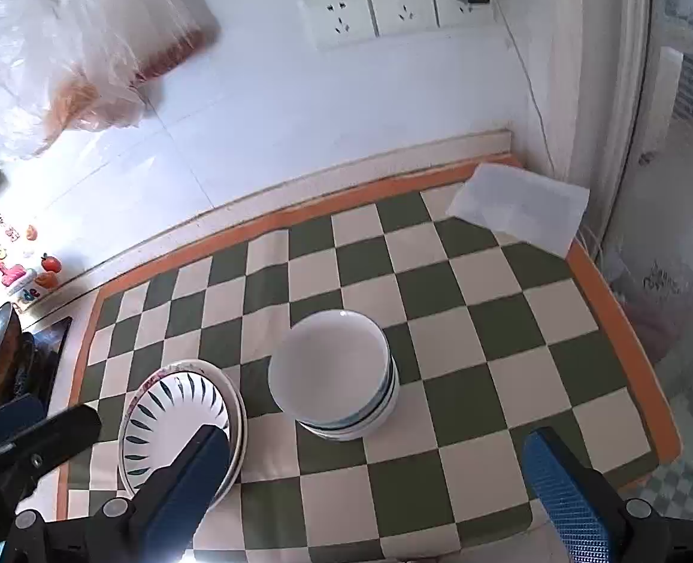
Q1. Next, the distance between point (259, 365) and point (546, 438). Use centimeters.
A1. Straight line: 40.8cm.

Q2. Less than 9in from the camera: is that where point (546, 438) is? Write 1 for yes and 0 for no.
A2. 1

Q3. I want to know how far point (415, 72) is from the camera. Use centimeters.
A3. 49.4cm.

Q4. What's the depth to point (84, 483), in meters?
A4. Maybe 0.408m.

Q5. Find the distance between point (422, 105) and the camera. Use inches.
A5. Somewhere near 21.2in.

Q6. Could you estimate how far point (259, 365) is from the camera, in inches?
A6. That's 17.9in.

